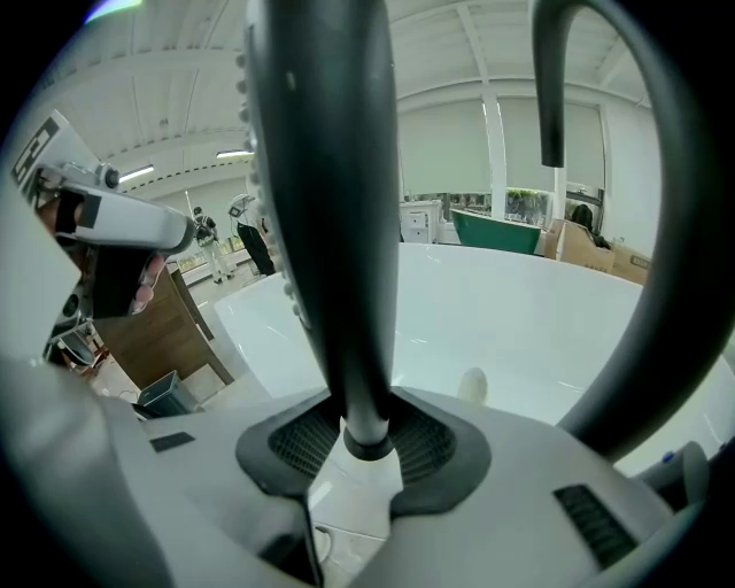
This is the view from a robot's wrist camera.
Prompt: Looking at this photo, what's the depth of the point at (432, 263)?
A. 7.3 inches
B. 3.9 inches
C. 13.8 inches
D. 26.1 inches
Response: D

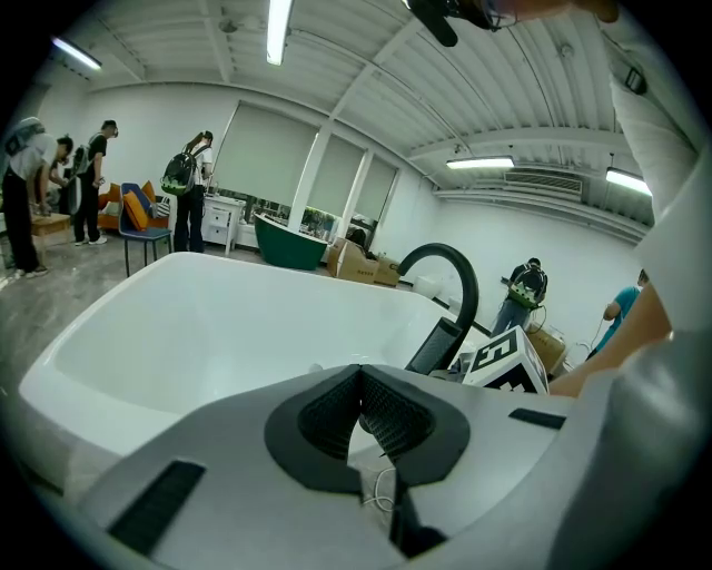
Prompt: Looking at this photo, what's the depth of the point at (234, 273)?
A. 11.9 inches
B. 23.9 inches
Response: B

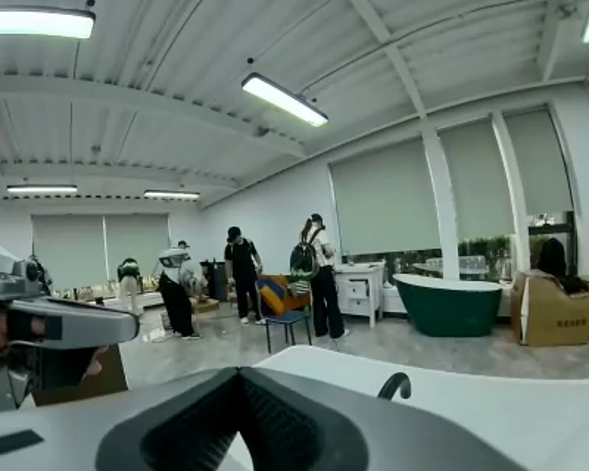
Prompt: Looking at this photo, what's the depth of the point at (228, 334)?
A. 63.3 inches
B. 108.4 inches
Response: B

